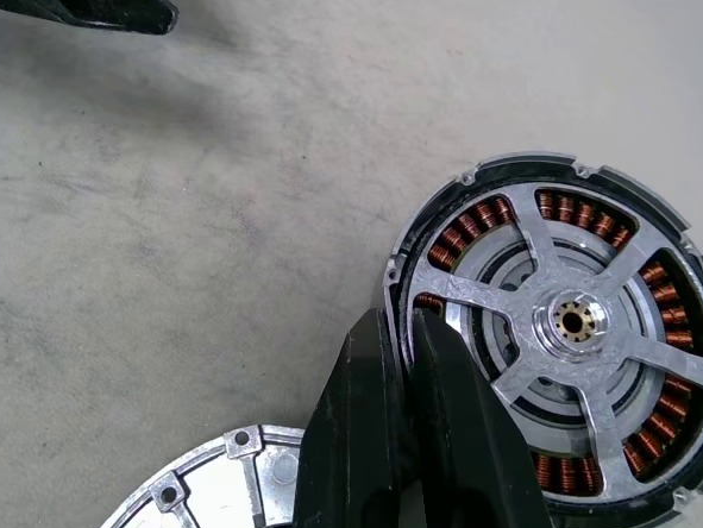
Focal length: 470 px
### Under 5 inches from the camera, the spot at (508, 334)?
Yes.

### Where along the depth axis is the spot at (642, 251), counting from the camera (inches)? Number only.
4.1

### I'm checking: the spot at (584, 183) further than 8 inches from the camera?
No.

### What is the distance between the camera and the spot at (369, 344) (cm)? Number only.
8.2

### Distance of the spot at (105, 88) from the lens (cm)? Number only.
13.2

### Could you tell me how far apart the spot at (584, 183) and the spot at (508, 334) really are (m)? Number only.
0.041

